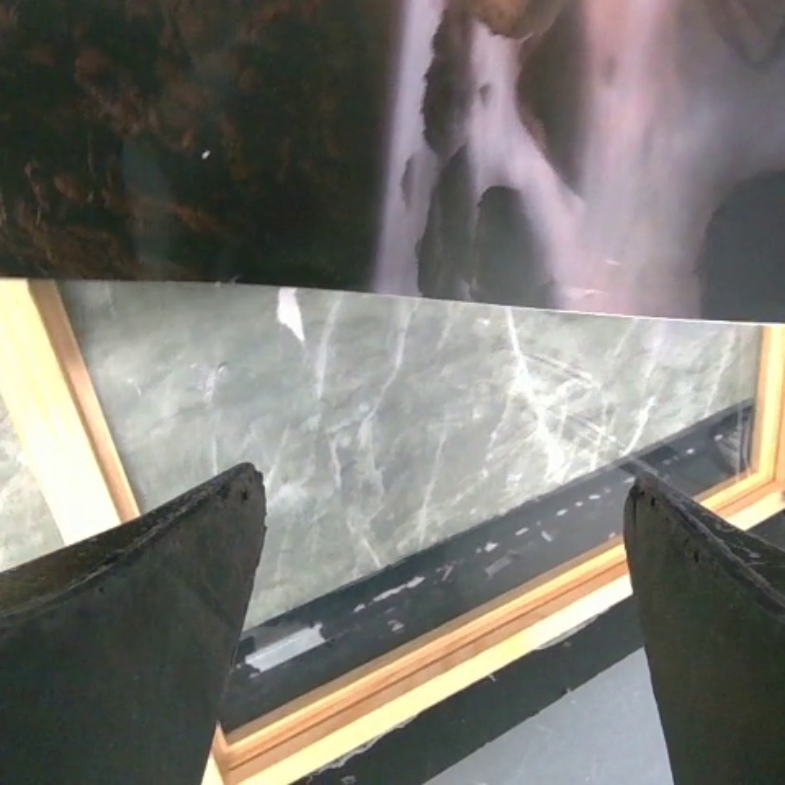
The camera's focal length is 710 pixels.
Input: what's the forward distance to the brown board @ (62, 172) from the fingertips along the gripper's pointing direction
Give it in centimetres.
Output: 6.6 cm
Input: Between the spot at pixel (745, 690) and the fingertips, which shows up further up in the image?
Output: the fingertips
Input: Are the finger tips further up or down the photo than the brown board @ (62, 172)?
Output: down
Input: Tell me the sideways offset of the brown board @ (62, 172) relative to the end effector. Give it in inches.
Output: 3.7 in to the left
